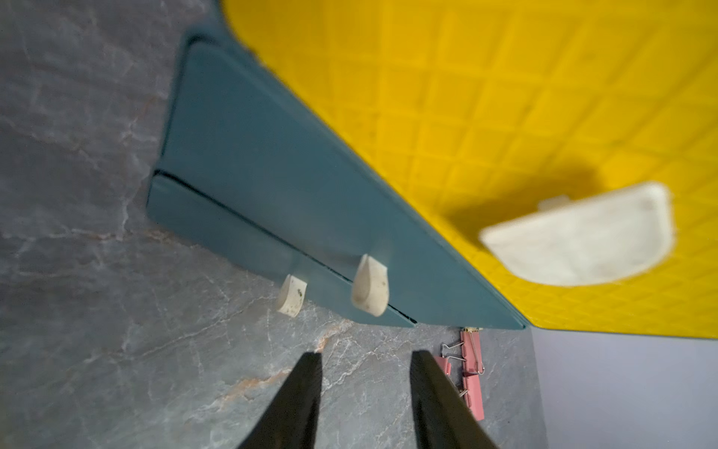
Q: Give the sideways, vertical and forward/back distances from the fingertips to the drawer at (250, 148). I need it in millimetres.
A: left by 33, up by 72 and forward by 13
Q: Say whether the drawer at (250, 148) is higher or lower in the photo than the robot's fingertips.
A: higher
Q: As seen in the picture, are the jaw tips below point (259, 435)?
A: no
